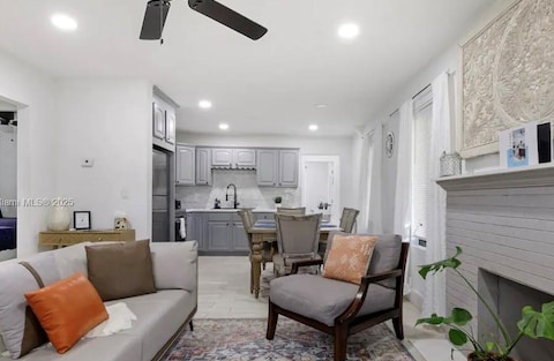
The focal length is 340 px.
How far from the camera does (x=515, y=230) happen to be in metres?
1.90

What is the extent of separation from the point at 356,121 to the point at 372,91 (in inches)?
65.1

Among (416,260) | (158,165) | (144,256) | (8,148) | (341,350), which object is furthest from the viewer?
(8,148)

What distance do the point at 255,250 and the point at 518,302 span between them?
2.59 metres

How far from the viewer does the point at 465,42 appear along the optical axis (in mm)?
2574

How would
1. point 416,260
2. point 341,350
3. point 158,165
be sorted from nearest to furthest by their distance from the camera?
point 341,350
point 416,260
point 158,165

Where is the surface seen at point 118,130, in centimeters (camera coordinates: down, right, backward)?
(-58, -188, -421)

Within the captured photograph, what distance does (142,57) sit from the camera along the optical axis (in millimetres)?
3527

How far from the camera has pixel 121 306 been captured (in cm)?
212

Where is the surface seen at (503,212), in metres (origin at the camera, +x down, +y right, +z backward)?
(0.21, 1.43, -2.01)

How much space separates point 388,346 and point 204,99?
391 cm

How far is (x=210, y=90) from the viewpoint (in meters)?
4.49

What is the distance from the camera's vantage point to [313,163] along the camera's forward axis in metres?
7.45

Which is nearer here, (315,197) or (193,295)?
(193,295)

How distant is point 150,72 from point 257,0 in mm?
1948

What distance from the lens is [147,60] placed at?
3.61 metres

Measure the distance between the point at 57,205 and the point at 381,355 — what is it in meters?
3.89

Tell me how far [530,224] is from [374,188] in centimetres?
351

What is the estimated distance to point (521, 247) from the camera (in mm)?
1838

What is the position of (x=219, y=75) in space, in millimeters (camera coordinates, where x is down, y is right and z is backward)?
(-1172, -629, -3936)

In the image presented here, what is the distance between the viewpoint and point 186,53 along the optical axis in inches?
133

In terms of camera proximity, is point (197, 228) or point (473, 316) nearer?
point (473, 316)

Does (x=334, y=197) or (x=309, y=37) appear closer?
(x=309, y=37)
